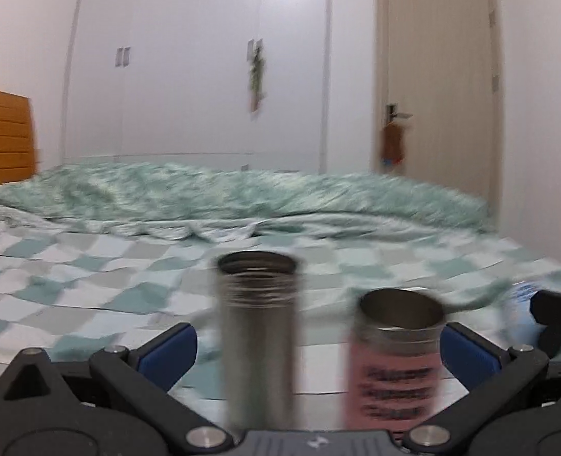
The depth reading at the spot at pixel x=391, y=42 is 2.1 meters.
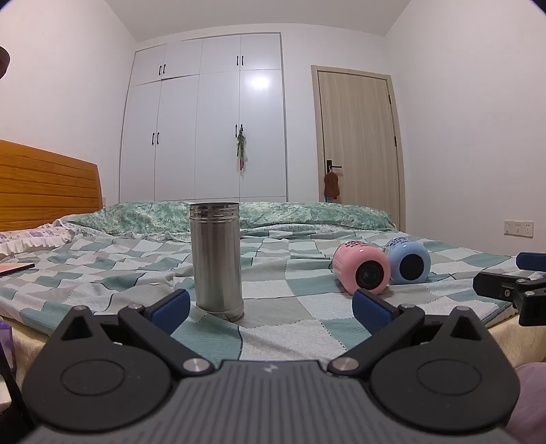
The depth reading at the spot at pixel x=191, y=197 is 2.3 meters.
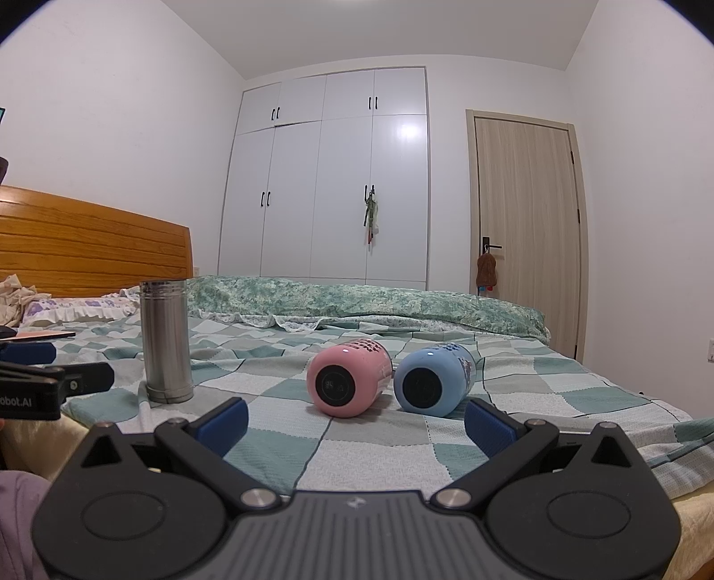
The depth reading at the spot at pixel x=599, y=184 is 1.8 meters.
